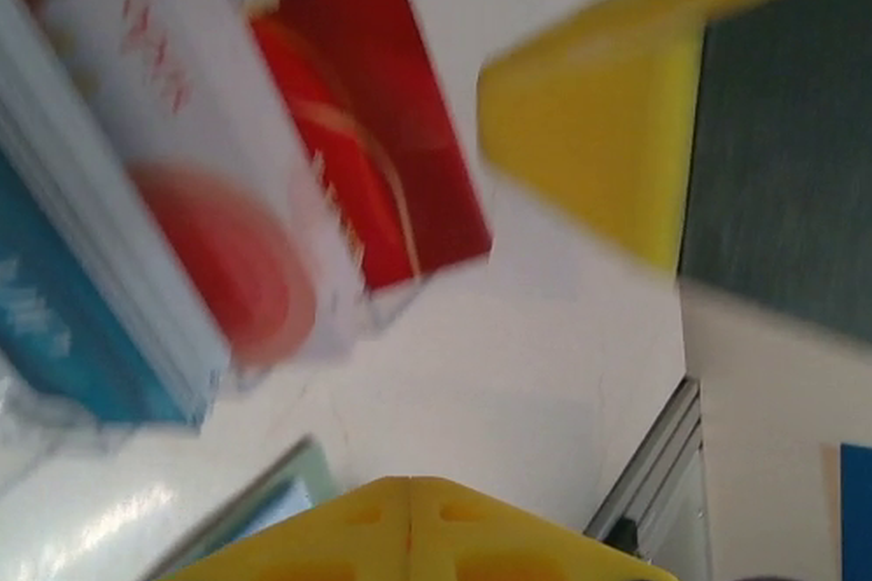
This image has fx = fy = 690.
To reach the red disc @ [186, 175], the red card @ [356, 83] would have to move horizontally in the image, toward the left.
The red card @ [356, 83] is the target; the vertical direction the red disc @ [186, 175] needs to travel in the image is up.
